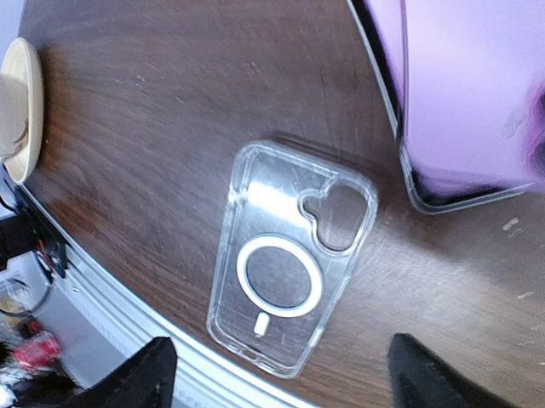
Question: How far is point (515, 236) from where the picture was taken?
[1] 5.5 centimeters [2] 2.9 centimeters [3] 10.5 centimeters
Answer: 3

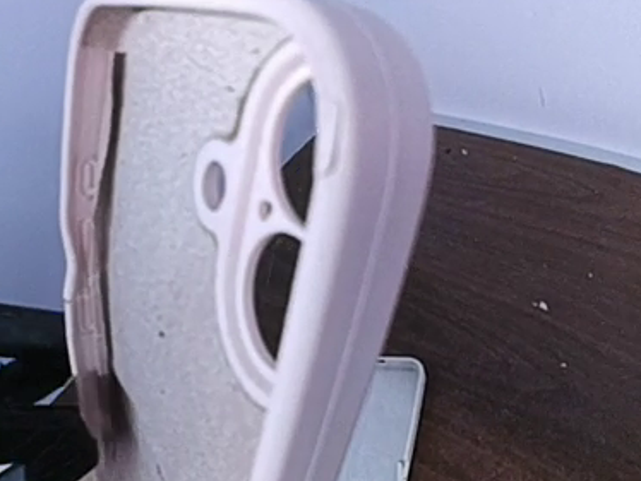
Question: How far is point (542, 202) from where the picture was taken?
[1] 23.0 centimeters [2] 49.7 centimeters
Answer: 2

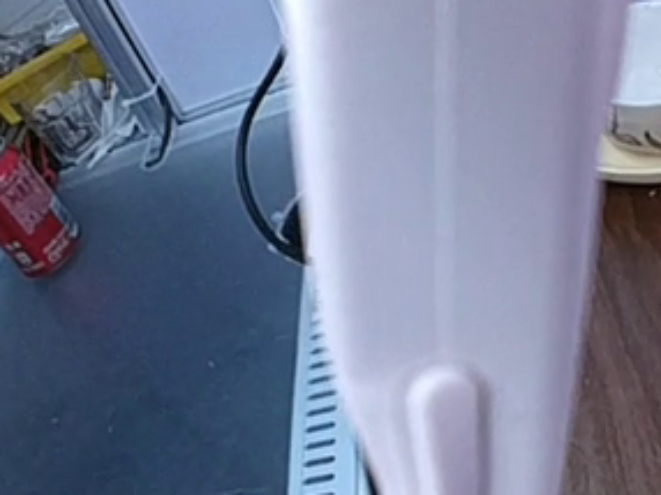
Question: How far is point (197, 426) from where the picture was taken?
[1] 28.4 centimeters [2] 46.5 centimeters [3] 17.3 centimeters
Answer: 2

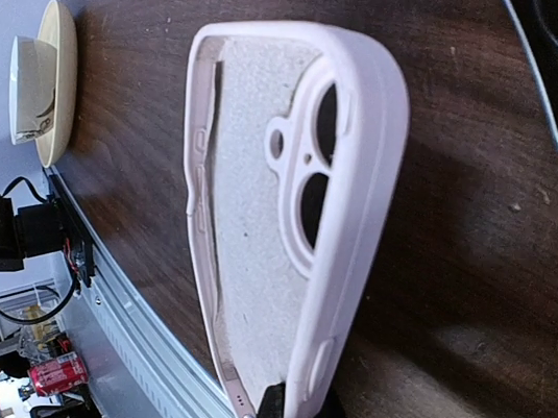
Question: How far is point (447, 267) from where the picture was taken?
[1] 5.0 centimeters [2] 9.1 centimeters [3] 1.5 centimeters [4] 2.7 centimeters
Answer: 2

